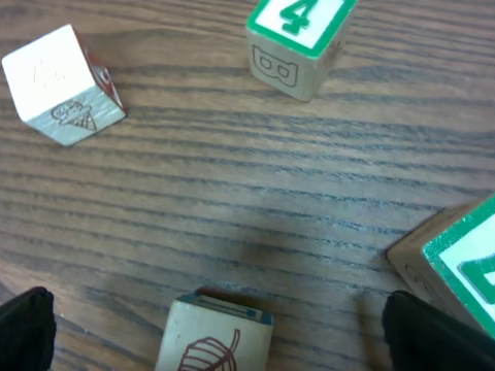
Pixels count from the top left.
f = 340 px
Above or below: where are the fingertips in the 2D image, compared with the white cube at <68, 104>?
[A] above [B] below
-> [B] below
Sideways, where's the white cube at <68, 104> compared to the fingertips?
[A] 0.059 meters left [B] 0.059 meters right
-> [A] 0.059 meters left
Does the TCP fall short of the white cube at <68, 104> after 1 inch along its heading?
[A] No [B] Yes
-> [B] Yes
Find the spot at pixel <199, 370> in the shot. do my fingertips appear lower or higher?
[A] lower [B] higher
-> [B] higher
